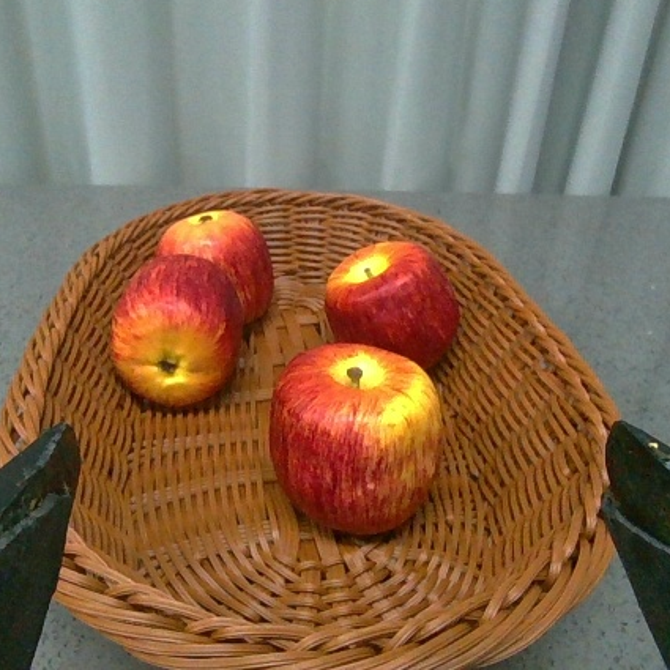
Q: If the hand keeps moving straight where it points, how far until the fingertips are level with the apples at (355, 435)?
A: Roughly 9.5 centimetres ahead of the tips.
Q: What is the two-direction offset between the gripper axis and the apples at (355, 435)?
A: Move the gripper 2.0 centimetres right and 8.6 centimetres down.
